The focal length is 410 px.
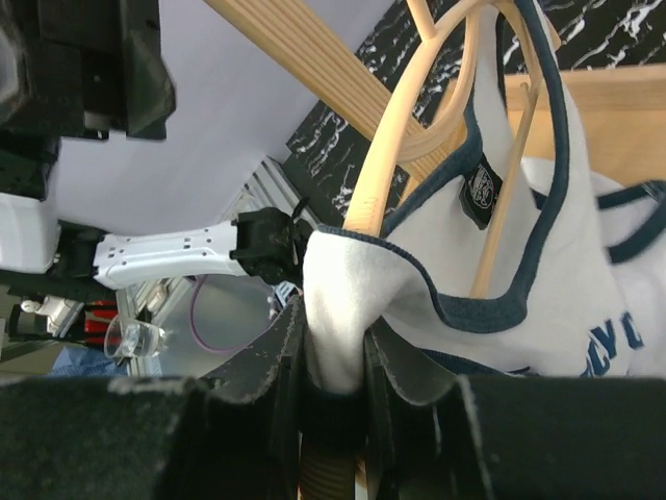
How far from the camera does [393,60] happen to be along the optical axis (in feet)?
2.179

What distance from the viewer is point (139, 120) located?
24.0cm

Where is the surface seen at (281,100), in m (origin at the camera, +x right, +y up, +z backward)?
(-0.105, 0.289, -0.765)

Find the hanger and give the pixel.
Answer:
(385,156)

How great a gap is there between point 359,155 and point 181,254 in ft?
1.018

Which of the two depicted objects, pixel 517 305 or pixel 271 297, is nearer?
pixel 517 305

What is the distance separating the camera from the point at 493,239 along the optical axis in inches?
8.68

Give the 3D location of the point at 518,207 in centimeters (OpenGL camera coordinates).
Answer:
(10.7, 2.8, -23.9)

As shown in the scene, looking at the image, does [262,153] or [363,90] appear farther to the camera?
[262,153]

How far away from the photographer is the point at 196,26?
0.624 metres

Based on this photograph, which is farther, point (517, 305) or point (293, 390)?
point (517, 305)

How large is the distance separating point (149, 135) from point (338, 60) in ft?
0.548

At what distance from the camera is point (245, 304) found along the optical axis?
2.362 feet

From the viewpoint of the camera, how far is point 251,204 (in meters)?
0.806

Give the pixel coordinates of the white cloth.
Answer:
(541, 261)

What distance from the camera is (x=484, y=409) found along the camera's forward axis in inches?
1.42

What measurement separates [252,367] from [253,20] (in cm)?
26.8

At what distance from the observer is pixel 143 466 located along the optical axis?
0.034 m

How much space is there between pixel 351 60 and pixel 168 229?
61.2cm
